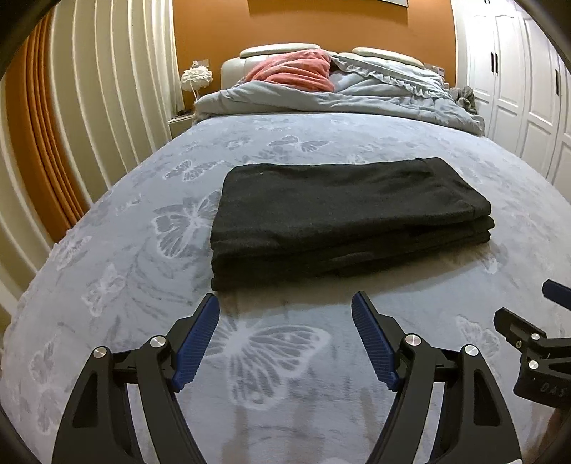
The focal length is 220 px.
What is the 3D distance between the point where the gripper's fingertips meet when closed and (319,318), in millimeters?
35

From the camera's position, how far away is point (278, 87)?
0.795 m

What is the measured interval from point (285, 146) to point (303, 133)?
0.415 feet

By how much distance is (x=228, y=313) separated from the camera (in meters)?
0.155

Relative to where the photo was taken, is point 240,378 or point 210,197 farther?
point 210,197

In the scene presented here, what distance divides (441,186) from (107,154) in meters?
1.397

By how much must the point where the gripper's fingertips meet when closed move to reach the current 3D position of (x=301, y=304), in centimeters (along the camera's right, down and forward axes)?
(1.1, 1.3, 2.7)

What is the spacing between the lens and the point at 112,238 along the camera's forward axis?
237mm

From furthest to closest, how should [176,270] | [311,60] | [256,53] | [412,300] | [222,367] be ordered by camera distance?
1. [256,53]
2. [311,60]
3. [176,270]
4. [412,300]
5. [222,367]

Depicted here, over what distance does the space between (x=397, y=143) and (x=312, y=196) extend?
409 mm

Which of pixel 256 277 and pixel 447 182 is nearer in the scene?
pixel 256 277

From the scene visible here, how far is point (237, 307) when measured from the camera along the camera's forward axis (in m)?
0.158

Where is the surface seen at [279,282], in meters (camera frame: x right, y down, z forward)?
(-0.006, 0.034, 0.174)

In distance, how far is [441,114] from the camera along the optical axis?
79.6 cm

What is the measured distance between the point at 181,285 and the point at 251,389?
11.0cm

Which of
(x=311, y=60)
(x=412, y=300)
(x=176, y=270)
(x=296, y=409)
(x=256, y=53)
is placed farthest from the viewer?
(x=256, y=53)

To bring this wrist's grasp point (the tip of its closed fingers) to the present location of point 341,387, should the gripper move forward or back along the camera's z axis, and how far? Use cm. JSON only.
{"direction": "back", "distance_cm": 2.2}

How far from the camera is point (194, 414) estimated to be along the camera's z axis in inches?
3.75

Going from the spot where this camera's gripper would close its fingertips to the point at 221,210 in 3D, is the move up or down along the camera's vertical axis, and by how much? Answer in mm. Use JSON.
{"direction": "up", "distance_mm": 65}

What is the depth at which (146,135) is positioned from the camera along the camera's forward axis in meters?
1.173

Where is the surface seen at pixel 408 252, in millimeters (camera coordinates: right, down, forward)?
(109, 11, 175)

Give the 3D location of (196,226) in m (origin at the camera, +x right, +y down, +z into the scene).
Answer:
(-0.105, -0.016, 0.242)

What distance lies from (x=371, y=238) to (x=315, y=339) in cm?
9.1

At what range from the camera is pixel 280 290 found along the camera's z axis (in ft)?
0.553

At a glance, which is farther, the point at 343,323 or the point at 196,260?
the point at 196,260

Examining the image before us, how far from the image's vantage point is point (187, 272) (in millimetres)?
187

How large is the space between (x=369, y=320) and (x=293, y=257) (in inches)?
3.51
